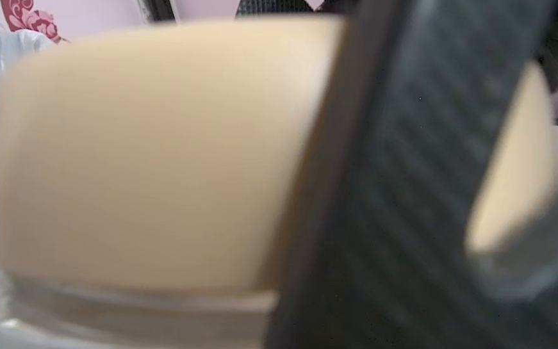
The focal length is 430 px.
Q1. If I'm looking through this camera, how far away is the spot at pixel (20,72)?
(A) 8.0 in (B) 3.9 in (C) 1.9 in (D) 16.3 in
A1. (C) 1.9 in

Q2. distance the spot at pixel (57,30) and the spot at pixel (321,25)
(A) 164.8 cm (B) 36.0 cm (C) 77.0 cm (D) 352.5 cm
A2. (C) 77.0 cm

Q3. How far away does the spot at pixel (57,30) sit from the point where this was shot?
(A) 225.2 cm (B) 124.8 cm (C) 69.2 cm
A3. (C) 69.2 cm

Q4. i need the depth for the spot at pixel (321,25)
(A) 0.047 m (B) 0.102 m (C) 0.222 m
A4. (A) 0.047 m

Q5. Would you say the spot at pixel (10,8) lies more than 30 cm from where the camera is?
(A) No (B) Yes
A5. (B) Yes

